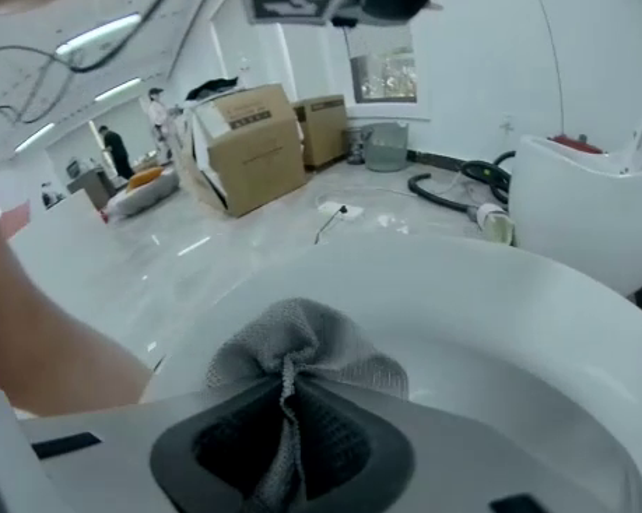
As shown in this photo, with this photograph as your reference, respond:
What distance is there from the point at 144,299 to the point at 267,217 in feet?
2.632

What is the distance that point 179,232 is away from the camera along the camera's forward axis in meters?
1.282

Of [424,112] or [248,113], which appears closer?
[248,113]

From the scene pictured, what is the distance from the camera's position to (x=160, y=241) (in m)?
1.239

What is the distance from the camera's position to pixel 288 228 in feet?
3.526

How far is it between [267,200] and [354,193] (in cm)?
55.5

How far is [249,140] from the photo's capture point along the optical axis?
3.530 feet

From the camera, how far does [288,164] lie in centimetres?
133.6

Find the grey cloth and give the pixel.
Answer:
[305,338]

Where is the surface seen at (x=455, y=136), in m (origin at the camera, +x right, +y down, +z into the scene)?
(0.994, -0.875, 1.354)

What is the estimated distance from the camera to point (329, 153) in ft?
5.668

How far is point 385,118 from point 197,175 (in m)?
1.593

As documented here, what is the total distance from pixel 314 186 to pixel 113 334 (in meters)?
1.476

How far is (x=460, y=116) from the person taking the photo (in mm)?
1248

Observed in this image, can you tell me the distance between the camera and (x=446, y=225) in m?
0.949

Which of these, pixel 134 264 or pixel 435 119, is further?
pixel 435 119

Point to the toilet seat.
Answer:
(509,318)

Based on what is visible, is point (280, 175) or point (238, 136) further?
point (280, 175)

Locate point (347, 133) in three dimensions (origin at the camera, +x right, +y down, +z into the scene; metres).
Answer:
(0.252, -1.072, 1.746)
